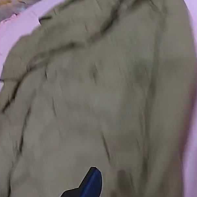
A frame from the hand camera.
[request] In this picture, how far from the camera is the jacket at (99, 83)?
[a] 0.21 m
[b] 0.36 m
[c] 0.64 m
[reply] [a]
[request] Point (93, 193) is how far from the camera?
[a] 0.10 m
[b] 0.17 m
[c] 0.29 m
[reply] [a]
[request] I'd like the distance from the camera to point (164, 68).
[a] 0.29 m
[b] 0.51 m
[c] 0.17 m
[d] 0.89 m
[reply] [c]
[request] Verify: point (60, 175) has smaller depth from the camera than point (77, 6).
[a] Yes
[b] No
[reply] [a]
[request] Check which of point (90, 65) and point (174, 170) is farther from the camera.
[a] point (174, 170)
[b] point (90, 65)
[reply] [b]
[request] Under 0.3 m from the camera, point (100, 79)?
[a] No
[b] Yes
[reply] [b]
